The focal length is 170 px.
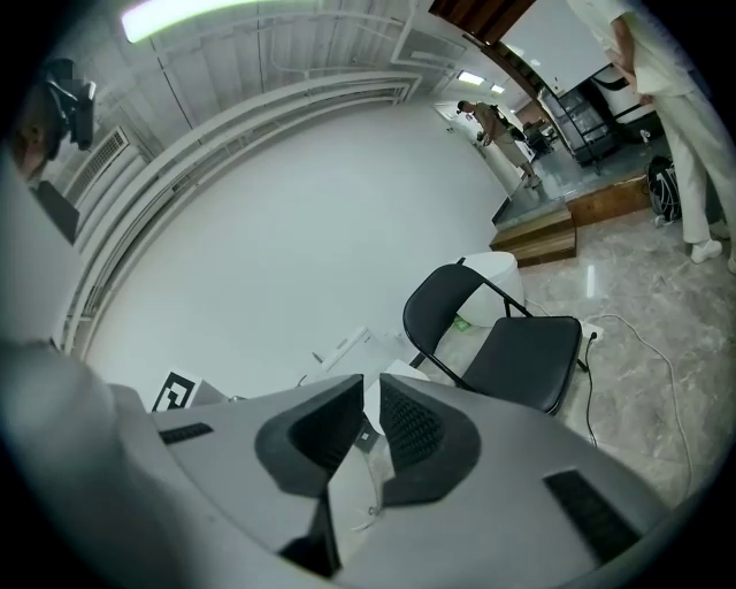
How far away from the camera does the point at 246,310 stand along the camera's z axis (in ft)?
3.942

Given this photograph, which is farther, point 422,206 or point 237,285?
point 422,206

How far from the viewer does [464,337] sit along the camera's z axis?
1.382 metres

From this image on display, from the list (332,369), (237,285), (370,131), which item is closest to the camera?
(332,369)

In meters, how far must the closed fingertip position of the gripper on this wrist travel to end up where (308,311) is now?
1.309

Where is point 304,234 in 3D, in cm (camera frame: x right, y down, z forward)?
(-53.1, -47.7, 136.3)

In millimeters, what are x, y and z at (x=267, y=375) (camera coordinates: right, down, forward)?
(-802, 673, 1198)

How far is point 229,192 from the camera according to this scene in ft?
3.953

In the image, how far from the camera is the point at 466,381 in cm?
62.6

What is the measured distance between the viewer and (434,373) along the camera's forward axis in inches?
51.67

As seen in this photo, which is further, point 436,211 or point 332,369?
point 436,211

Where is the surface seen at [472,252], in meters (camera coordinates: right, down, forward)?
(1.216, -0.454, 1.834)

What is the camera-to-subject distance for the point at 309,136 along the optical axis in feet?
4.724

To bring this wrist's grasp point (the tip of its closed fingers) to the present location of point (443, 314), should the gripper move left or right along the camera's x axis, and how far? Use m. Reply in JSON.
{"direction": "right", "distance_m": 0.311}

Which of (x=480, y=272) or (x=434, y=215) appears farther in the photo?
(x=434, y=215)

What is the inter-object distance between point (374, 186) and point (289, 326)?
59.03 inches

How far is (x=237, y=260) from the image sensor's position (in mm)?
1206

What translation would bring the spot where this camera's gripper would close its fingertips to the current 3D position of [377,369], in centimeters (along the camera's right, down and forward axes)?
(7.0, 45.3, 95.7)

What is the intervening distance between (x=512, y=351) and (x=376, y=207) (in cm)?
151.9

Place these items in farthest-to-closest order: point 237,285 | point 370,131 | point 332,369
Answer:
point 370,131, point 237,285, point 332,369

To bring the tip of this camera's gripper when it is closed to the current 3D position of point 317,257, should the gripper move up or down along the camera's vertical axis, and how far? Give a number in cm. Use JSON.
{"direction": "up", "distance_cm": 33.3}

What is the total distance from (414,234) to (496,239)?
3.945ft

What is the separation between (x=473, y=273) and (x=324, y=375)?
3.268ft

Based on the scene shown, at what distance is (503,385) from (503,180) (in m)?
3.450

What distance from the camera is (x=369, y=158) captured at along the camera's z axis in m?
1.592

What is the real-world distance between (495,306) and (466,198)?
5.219 feet

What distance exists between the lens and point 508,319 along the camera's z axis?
69.3 centimetres
